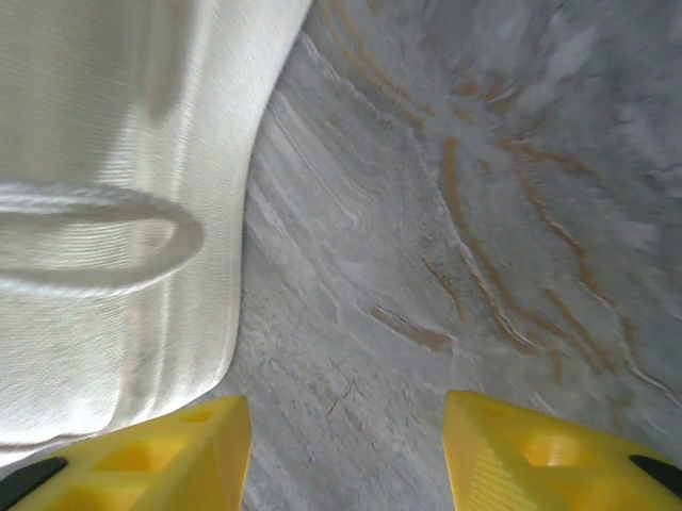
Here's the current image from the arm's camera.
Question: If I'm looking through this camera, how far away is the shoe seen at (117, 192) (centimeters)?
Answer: The shoe seen at (117, 192) sits about 8.4 cm away.

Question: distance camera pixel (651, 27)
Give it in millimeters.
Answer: Looks like 70 mm.

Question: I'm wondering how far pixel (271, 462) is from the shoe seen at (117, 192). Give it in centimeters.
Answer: About 12.5 cm, straight-line.

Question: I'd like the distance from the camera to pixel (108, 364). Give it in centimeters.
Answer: I'd say 11.0 cm.

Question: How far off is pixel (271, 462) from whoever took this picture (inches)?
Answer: About 6.4 in.

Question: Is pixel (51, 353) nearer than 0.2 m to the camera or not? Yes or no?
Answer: yes

